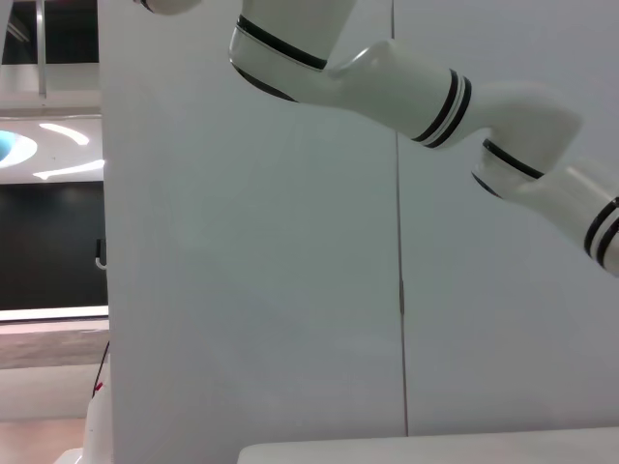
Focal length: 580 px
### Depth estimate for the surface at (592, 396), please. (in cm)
In this image, the depth of the surface at (592, 396) is roughly 77.4cm.

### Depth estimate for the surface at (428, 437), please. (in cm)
In this image, the depth of the surface at (428, 437) is roughly 73.5cm.

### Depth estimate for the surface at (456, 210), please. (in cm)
In this image, the depth of the surface at (456, 210) is roughly 75.7cm.

